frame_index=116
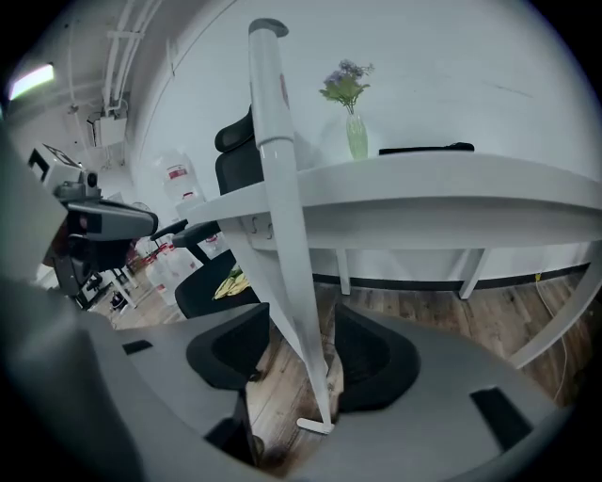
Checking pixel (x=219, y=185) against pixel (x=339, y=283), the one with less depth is pixel (x=219, y=185).
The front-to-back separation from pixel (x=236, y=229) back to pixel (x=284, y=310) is 5.9 centimeters.
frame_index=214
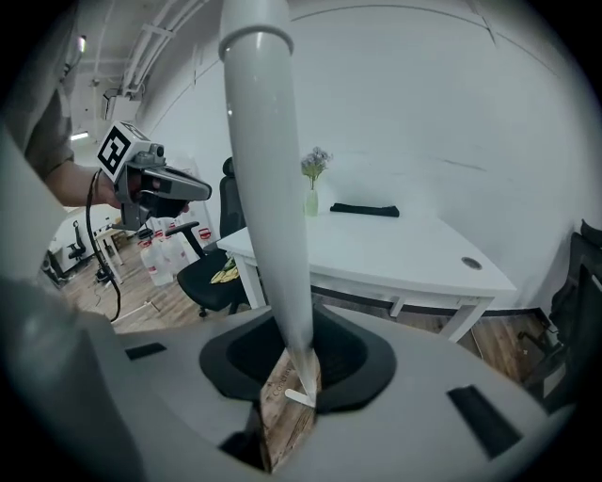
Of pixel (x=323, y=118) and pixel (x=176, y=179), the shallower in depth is pixel (x=176, y=179).
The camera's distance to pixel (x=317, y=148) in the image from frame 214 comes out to 56.0 centimeters.
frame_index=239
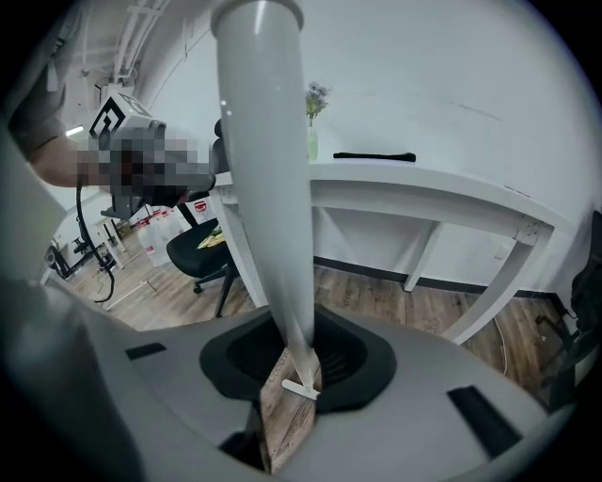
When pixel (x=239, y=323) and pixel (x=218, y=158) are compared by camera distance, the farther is pixel (x=218, y=158).
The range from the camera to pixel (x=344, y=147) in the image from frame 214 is 66.0 centimeters.
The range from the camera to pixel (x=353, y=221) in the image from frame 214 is 58.0 centimeters.
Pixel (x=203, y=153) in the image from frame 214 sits 105.6 centimeters from the camera.
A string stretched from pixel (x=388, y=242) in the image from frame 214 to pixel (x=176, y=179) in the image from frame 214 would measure 51.2 centimeters.
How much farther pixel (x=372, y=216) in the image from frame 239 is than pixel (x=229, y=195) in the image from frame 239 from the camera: 42.8 centimeters.
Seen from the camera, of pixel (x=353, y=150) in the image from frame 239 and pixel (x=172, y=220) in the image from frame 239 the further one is pixel (x=172, y=220) in the image from frame 239.
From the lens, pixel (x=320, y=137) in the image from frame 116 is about 54.1 centimeters away.
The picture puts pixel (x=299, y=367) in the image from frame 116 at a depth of 52.9 centimeters.
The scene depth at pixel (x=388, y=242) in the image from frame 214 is 39.5 centimeters.
